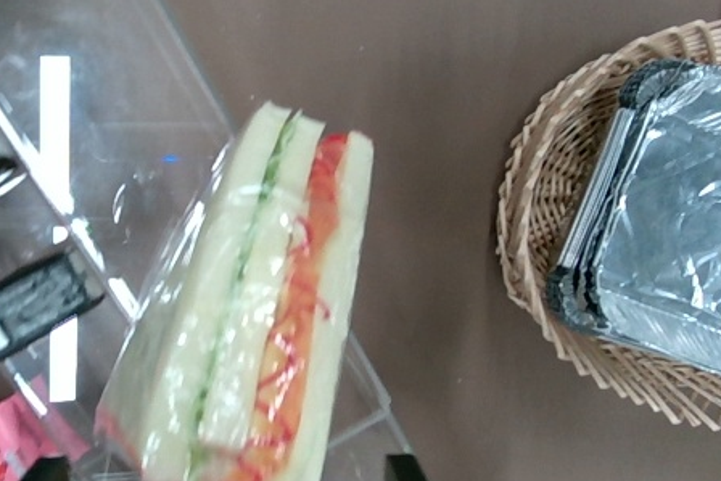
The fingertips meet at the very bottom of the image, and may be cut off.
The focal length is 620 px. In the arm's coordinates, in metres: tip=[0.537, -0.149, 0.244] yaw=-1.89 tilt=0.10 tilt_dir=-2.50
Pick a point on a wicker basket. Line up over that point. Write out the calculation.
Wicker basket: at (634, 374)
Where the gripper would land: (232, 466)
Offset right in the picture ≈ 0.255 m
Offset up in the picture ≈ -0.071 m, ignoring height (the point only appears above the landing spot because of the viewpoint)
Picture right, in the arm's axes = (cos(yaw), sin(yaw)) = (cos(-1.89), sin(-1.89)) = (-0.314, -0.949)
Picture up, in the arm's axes = (-sin(yaw), cos(yaw)) = (0.949, -0.314)
Move = offset right · picture right + offset up · picture up = 0.255 · (-0.314, -0.949) + (-0.071) · (0.949, -0.314) = (-0.147, -0.220) m
Goal = tip + move = (0.537, -0.149) + (-0.147, -0.220) = (0.390, -0.369) m
Length of the move = √((-0.147)² + (-0.220)²) = 0.265 m
Lined up to begin with (within 0.02 m)? 0.265 ≥ 0.02, so no
